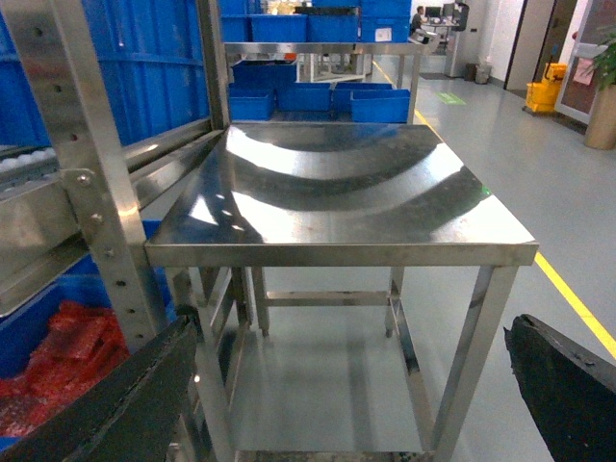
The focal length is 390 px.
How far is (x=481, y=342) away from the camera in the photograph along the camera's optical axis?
0.636 m

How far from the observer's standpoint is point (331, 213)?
613mm

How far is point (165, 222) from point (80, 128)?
0.676ft

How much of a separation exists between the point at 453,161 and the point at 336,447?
0.828 meters

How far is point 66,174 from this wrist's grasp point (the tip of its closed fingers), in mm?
436

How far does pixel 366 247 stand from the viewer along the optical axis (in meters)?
0.529

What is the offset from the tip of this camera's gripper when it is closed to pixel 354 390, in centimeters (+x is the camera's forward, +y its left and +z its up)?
(114.5, -11.7, -46.5)

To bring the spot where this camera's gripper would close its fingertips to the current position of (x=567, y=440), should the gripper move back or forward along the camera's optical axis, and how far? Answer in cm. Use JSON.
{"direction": "back", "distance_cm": 2.0}

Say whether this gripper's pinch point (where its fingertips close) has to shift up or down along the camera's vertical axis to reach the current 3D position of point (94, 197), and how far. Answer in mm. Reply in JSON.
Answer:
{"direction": "up", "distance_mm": 70}

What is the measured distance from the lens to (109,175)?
43.3cm

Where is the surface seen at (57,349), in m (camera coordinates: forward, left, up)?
(0.859, 0.576, -0.247)

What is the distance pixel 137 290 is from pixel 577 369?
0.529m

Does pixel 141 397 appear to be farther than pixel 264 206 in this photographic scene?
No

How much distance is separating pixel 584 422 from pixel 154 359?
0.285 ft

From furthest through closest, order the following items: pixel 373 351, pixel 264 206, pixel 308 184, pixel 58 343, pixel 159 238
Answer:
1. pixel 373 351
2. pixel 58 343
3. pixel 308 184
4. pixel 264 206
5. pixel 159 238

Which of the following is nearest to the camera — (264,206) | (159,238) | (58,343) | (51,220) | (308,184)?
(51,220)

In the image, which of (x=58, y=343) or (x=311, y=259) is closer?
(x=311, y=259)

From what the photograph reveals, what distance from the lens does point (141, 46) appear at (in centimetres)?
73.8

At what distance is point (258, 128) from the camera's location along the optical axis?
40.82 inches

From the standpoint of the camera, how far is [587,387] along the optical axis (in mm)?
76

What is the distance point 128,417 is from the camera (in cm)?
6.8

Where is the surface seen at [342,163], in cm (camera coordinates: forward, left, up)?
(81.3, -5.6, 15.9)

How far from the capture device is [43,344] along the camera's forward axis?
2.892 feet

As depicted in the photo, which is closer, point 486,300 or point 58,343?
point 486,300

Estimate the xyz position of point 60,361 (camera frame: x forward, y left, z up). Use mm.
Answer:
(834, 552, -265)

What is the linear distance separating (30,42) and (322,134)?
28.11 inches

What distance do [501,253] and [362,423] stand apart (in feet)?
2.688
